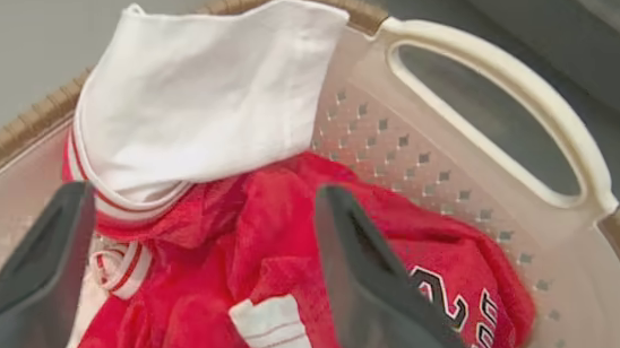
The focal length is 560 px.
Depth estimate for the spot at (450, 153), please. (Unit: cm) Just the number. 26.2
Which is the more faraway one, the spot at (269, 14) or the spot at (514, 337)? spot at (514, 337)
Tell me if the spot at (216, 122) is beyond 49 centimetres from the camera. Nope.
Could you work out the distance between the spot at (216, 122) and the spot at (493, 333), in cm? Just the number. 15.5
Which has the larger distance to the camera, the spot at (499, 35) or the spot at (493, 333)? spot at (499, 35)
